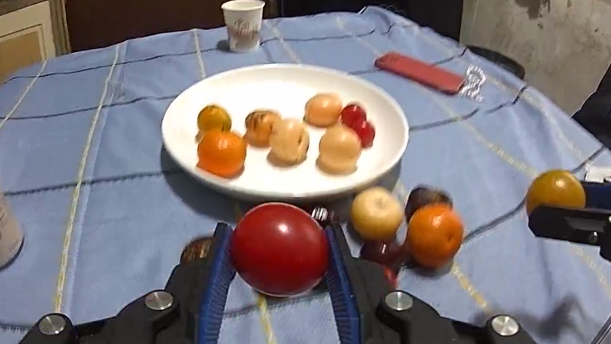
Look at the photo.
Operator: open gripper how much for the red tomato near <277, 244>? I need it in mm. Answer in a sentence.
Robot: To grasp the red tomato near <277, 244>, the gripper must open about 31 millimeters.
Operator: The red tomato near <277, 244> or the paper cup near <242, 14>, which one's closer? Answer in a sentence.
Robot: The nearer to the camera, of the paper cup near <242, 14> and the red tomato near <277, 244>, is the red tomato.
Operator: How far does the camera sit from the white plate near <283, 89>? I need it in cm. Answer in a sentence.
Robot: The white plate near <283, 89> is at a depth of 46 centimeters.
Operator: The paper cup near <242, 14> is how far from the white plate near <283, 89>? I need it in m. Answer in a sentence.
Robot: Between the white plate near <283, 89> and the paper cup near <242, 14>, the distance is 0.18 meters.
